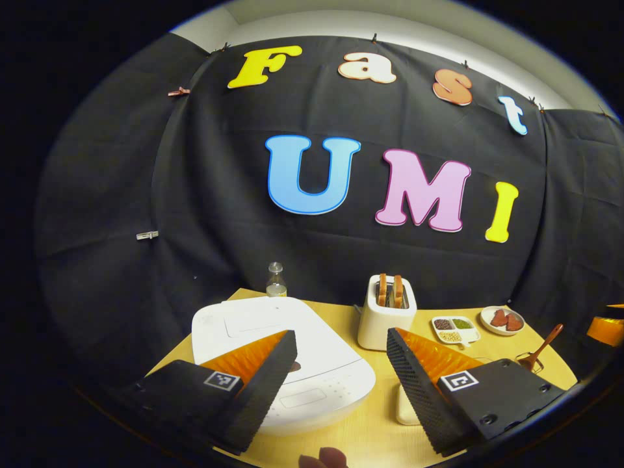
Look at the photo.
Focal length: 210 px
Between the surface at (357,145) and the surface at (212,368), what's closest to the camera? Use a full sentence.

Between the surface at (357,145) and the surface at (212,368), the one more in the foreground is the surface at (212,368).

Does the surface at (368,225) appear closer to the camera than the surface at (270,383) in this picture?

no

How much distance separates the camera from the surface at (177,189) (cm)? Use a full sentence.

The estimated depth of the surface at (177,189) from the camera is 70.0 cm.

